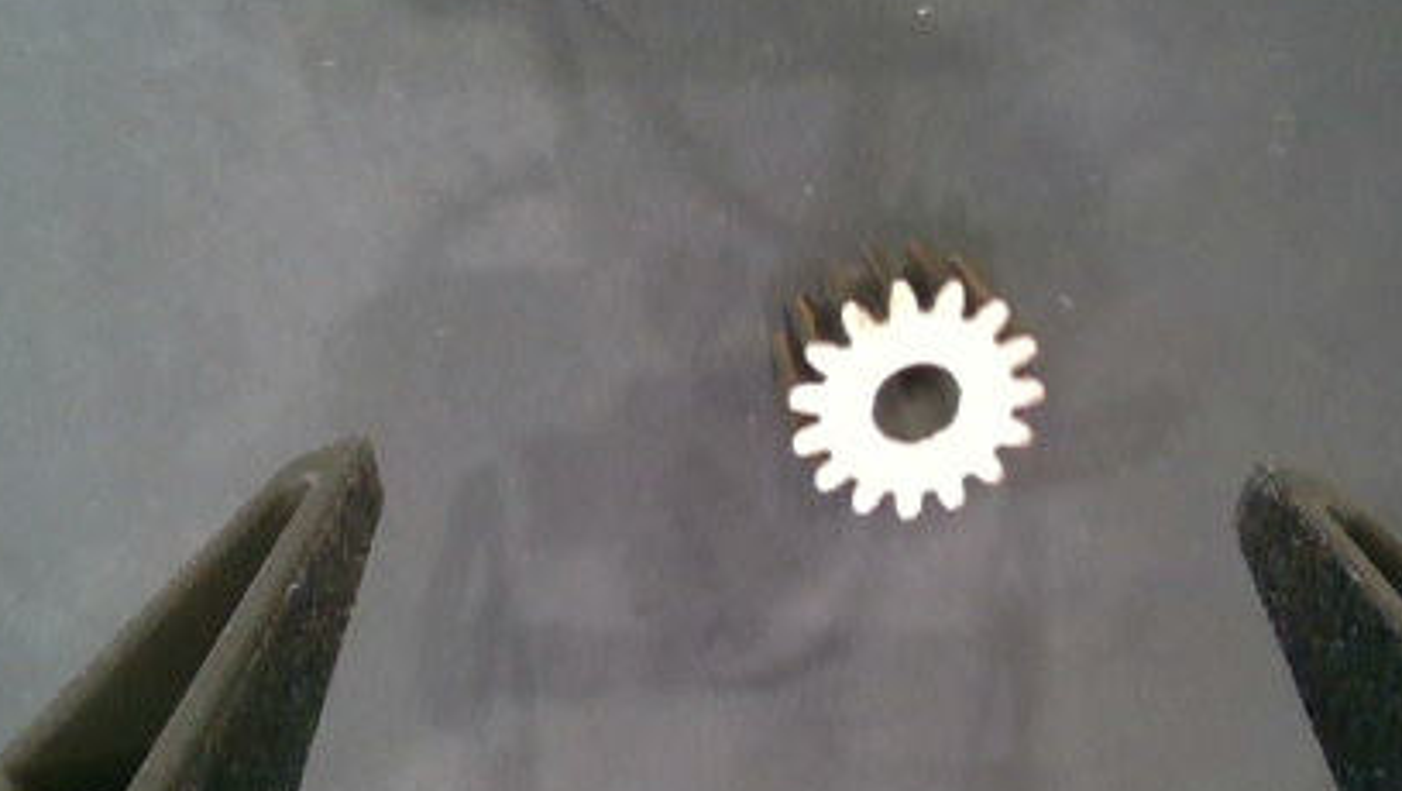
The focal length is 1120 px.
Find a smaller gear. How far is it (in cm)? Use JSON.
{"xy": [905, 383], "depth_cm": 19.0}
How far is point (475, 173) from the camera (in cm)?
18.2
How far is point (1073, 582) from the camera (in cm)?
23.3
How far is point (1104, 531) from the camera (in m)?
0.23
